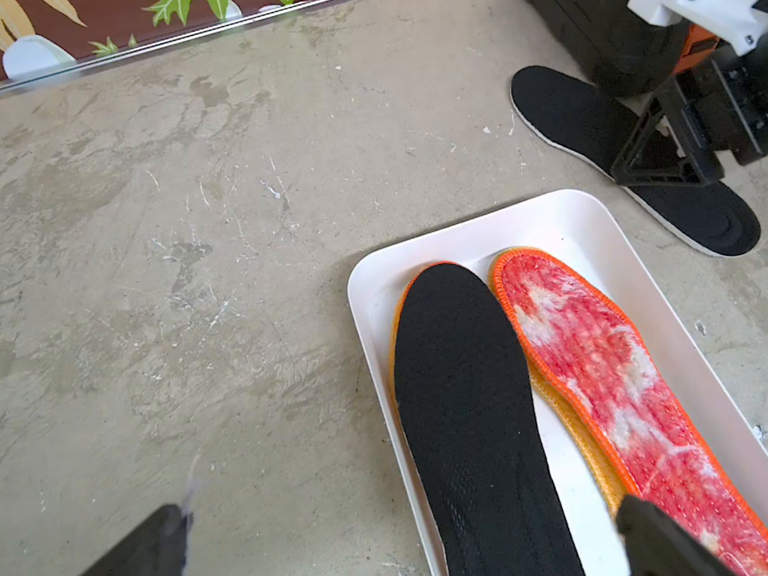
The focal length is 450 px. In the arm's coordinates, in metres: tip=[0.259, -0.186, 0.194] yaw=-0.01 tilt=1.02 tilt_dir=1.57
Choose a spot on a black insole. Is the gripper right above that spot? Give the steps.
Black insole: pixel (463, 388)
Going straight down, the gripper lands at: (419, 554)
Gap right in the picture ≈ 0.026 m
Gap up in the picture ≈ 0.077 m
Picture right, in the arm's axes = (cos(yaw), sin(yaw)) = (cos(-0.01), sin(-0.01)) = (1.000, -0.010)
Picture up, in the arm's axes = (-sin(yaw), cos(yaw)) = (0.010, 1.000)
Move = gap right × picture right + gap up × picture up = 0.026 × (1.000, -0.010) + 0.077 × (0.010, 1.000) = (0.027, 0.077) m
New position = tip + move = (0.259, -0.186) + (0.027, 0.077) = (0.286, -0.109) m
Distance to move = √(0.027² + 0.077²) = 0.082 m
Lined up (within 0.02 m)? 0.082 ≥ 0.02, so no
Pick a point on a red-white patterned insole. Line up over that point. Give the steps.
Red-white patterned insole: pixel (587, 352)
Going straight down, the gripper lands at: (419, 554)
Gap right in the picture ≈ 0.108 m
Gap up in the picture ≈ 0.103 m
Picture right, in the arm's axes = (cos(yaw), sin(yaw)) = (cos(-0.01), sin(-0.01)) = (1.000, -0.010)
Picture up, in the arm's axes = (-sin(yaw), cos(yaw)) = (0.010, 1.000)
Move = gap right × picture right + gap up × picture up = 0.108 × (1.000, -0.010) + 0.103 × (0.010, 1.000) = (0.109, 0.102) m
New position = tip + move = (0.259, -0.186) + (0.109, 0.102) = (0.368, -0.084) m
Distance to move = √(0.109² + 0.102²) = 0.149 m
Lined up before the move (within 0.02 m)? 0.149 ≥ 0.02, so no
